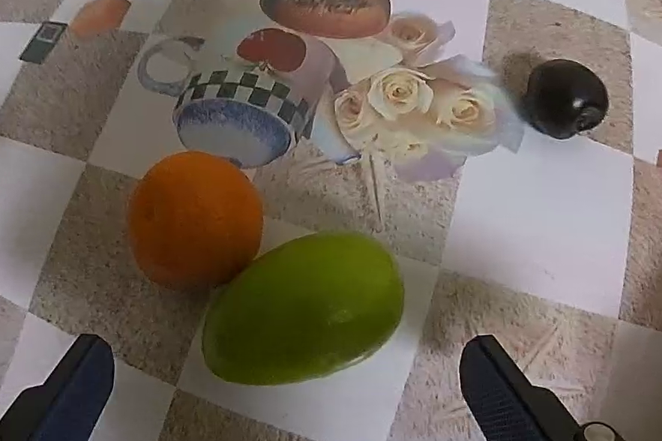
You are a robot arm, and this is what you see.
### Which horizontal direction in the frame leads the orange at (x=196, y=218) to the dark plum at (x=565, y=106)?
Right.

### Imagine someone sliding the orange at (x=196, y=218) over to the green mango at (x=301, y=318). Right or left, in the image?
Right.

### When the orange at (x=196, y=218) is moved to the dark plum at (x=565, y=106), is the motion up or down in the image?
Up.

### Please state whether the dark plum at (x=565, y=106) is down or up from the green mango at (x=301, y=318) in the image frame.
Up.

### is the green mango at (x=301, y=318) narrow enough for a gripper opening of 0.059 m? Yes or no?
Yes.

